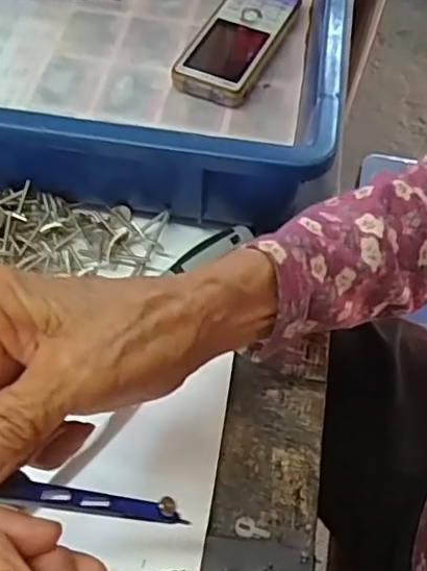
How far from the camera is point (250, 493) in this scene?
303 millimetres

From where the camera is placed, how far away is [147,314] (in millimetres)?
202

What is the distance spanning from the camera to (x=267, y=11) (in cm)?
49.4

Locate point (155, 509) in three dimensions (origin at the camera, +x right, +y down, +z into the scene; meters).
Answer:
(-0.022, 0.086, 0.225)

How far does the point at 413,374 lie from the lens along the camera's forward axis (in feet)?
1.391

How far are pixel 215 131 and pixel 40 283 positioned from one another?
27.6 centimetres

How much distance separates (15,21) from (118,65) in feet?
0.335

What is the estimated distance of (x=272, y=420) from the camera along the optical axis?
32.7 centimetres

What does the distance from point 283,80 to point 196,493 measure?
31.8 centimetres

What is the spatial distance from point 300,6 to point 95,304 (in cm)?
39.5

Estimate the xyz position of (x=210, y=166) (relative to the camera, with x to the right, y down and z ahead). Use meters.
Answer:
(-0.002, -0.063, 0.336)

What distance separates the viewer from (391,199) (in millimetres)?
291

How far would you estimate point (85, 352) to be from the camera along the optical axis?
0.186 meters

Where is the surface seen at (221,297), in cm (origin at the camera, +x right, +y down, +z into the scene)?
(0.3, 0.5, 22.5)

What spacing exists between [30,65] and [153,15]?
0.113 meters

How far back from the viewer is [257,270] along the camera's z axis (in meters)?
0.244

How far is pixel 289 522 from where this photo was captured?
0.965 ft

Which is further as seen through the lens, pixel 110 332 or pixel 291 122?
pixel 291 122

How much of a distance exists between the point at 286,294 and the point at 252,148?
0.361ft
